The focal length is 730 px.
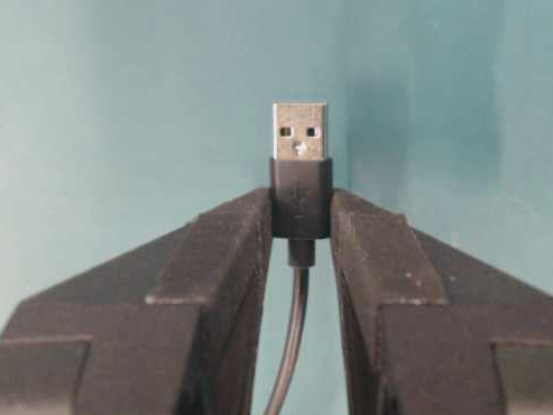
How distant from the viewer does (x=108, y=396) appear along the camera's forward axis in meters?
0.066

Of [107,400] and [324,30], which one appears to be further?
[324,30]

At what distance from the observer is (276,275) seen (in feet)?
0.607

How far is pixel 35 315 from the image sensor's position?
0.257ft

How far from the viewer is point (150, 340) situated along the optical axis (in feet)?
0.244

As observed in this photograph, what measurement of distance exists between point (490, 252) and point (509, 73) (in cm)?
4.4

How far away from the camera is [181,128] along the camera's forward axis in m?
0.178

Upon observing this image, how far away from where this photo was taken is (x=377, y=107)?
17.3 cm

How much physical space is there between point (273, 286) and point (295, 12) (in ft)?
0.222

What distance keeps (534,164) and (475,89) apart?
0.023m

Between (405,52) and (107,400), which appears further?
(405,52)

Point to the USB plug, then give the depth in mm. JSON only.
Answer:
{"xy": [301, 135], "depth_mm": 153}

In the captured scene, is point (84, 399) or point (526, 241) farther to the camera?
point (526, 241)

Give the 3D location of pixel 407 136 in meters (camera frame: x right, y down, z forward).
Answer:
(0.031, -0.017, 0.174)

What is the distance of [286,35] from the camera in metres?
0.170

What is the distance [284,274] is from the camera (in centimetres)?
18.6

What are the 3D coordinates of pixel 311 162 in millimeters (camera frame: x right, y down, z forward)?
(7, -10, 153)

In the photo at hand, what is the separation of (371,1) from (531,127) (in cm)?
4.8
